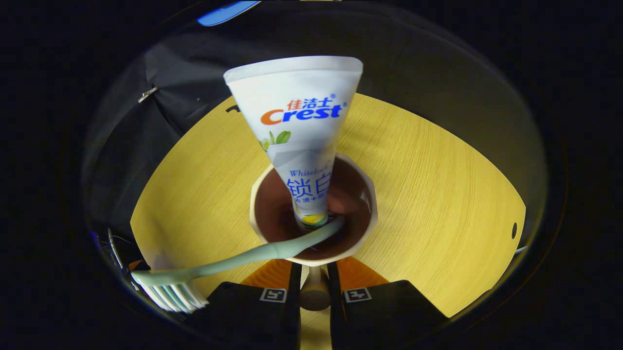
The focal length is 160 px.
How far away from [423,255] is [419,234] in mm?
37

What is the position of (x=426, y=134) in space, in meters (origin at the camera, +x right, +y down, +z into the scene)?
(0.222, -0.099, 0.234)

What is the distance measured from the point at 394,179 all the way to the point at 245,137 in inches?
11.38

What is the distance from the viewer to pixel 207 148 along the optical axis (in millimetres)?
304

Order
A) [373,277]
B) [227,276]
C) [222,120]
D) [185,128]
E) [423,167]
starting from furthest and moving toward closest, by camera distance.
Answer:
[185,128] → [222,120] → [423,167] → [227,276] → [373,277]

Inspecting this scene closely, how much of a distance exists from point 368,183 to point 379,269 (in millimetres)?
143

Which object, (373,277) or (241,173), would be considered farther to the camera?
(241,173)

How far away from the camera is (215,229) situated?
0.685ft

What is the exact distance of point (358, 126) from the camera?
0.260 metres

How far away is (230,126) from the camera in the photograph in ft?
1.069

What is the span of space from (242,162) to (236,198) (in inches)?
2.98

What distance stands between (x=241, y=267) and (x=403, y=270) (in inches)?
8.73

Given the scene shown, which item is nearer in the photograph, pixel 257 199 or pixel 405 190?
pixel 257 199

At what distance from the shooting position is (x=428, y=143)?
0.225 m

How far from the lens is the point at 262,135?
0.187ft

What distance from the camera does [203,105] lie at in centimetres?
52.2

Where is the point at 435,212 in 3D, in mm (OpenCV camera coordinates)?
(178, 54, 171)

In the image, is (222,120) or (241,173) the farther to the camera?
(222,120)

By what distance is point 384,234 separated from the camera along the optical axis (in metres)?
0.173

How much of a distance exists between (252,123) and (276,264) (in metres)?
0.106

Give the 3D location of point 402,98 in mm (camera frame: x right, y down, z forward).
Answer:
(189, -191, 245)

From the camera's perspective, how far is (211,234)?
205mm

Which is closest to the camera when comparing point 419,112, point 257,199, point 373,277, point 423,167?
point 373,277
